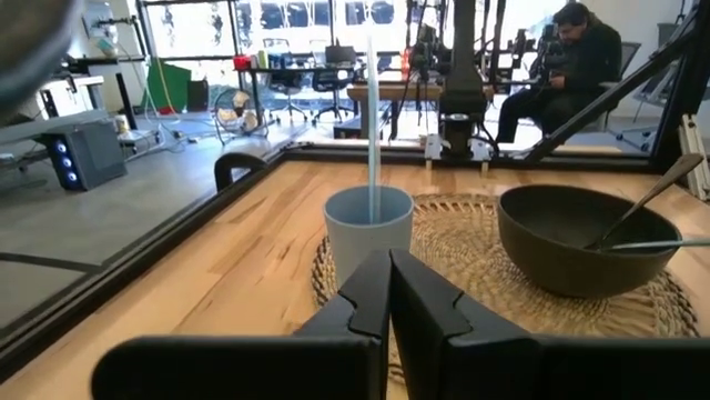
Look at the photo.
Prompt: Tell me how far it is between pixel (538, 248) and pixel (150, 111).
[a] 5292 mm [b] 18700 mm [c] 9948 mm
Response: a

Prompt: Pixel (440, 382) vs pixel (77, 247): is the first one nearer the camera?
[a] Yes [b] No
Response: a

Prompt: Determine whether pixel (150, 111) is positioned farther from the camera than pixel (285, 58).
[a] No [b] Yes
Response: b

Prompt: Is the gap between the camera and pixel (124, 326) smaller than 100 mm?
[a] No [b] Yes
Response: a

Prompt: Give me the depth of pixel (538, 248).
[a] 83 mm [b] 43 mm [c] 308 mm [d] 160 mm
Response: c

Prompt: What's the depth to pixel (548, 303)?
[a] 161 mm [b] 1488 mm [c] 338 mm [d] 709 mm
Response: c

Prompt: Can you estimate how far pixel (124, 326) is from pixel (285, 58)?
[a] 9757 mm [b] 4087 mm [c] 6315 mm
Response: b

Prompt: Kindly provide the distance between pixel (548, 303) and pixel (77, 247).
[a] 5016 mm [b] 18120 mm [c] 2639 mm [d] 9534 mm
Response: c

